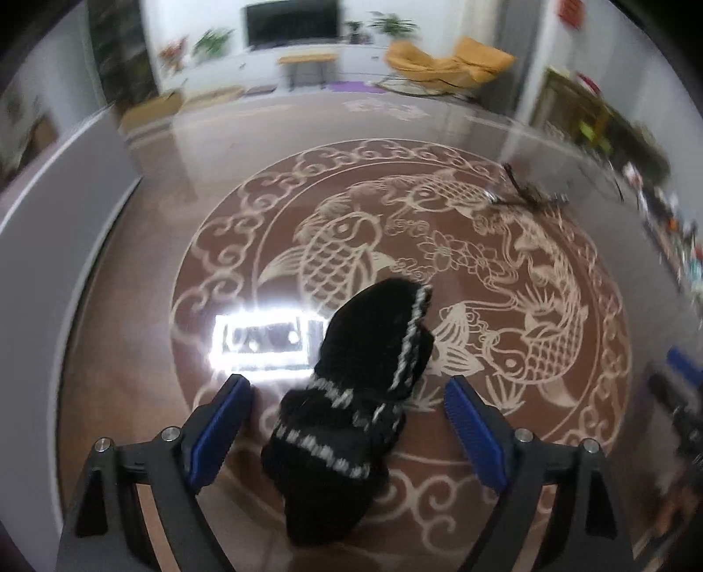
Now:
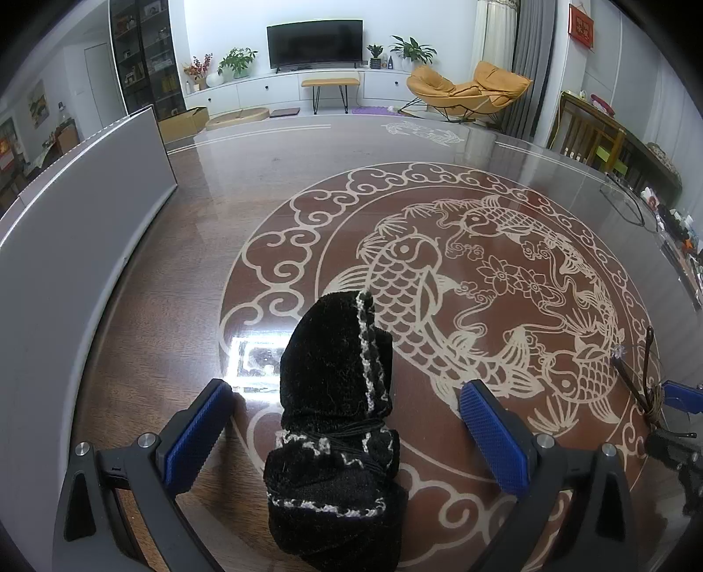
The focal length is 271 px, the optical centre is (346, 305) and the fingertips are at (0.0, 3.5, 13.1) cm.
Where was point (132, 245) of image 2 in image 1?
[99, 239]
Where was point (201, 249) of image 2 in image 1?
[159, 238]
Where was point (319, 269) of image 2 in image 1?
[259, 251]
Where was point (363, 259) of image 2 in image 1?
[301, 240]
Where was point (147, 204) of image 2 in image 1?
[114, 198]
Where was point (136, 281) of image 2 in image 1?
[104, 274]
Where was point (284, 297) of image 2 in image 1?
[227, 281]
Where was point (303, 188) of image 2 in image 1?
[255, 173]
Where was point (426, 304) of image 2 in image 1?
[359, 282]
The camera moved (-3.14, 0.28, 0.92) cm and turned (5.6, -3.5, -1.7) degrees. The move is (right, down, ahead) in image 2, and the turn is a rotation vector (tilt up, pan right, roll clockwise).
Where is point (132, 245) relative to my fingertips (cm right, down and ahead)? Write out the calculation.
In image 1: (99, 239)
Lens distortion: too large to triangulate
Depth ≈ 19.1 cm
Right of the camera ≈ -20.2 cm
Down from the camera ≈ -5.7 cm
Offset = (right, down, depth) - fingertips = (-20.2, -5.7, 19.1) - (0.0, 3.5, 13.1) = (-20.2, -9.2, 6.0) cm
If I closed now, would that point be between the fingertips? no
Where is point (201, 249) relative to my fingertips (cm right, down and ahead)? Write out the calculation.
In image 1: (159, 238)
Lens distortion: too large to triangulate
Depth ≈ 20.2 cm
Right of the camera ≈ -12.3 cm
Down from the camera ≈ -4.7 cm
Offset = (right, down, depth) - fingertips = (-12.3, -4.7, 20.2) - (0.0, 3.5, 13.1) = (-12.3, -8.2, 7.1) cm
If I closed now, would that point be between the fingertips? no
